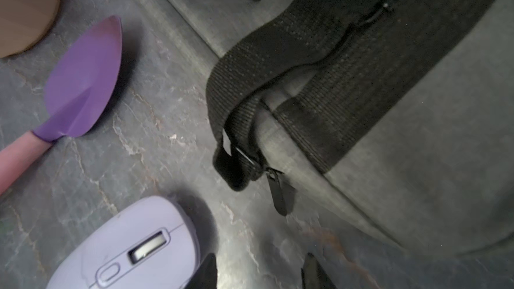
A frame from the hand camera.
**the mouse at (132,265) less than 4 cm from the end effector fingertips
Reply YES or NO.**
NO

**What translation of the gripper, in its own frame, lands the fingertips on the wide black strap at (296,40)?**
right: 1.8 cm; up: 9.2 cm; forward: 4.3 cm

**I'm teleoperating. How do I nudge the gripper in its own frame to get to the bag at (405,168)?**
right: 6.5 cm; up: 4.6 cm; forward: 1.2 cm

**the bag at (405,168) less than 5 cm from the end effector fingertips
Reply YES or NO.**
NO

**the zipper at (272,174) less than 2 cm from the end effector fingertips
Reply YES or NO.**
NO

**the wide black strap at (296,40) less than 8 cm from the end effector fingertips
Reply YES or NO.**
NO

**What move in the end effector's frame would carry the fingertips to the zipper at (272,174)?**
right: 0.8 cm; up: 3.5 cm; forward: 2.5 cm

